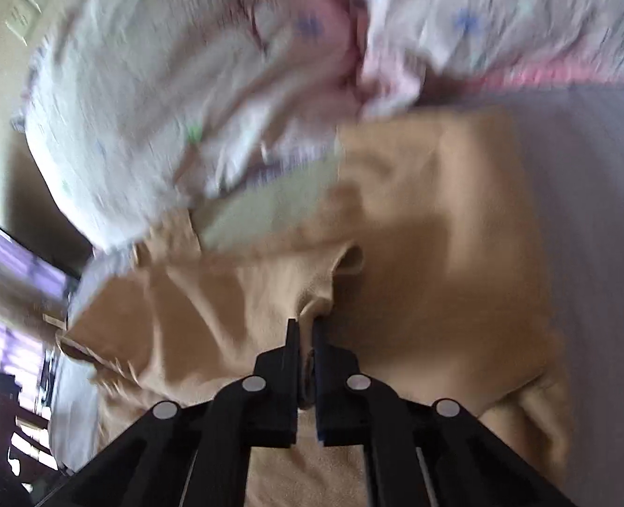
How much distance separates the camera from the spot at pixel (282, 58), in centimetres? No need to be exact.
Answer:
20 centimeters
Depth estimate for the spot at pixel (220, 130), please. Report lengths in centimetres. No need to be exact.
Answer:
24 centimeters
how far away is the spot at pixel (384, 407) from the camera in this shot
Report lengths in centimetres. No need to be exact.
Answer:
7 centimeters
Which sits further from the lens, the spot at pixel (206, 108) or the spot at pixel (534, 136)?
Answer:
The spot at pixel (206, 108)
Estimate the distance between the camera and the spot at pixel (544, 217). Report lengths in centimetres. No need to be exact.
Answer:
12 centimeters
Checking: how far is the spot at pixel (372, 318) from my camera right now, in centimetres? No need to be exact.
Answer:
15 centimeters
